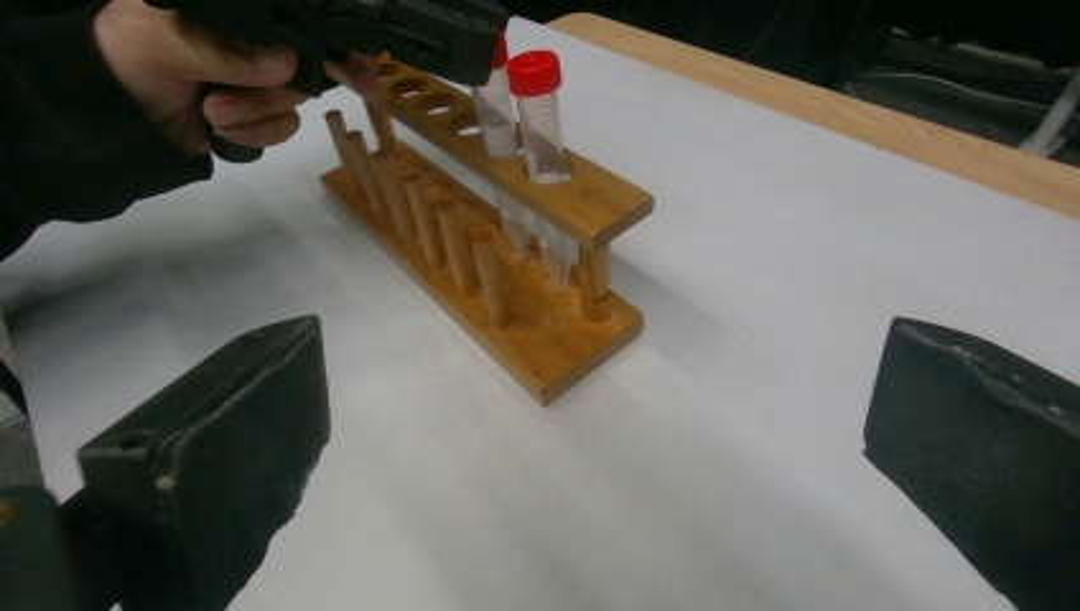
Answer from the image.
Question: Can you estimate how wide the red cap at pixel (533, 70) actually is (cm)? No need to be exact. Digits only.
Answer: 2

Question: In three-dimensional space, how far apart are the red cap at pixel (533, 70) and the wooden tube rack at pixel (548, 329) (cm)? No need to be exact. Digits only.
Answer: 12

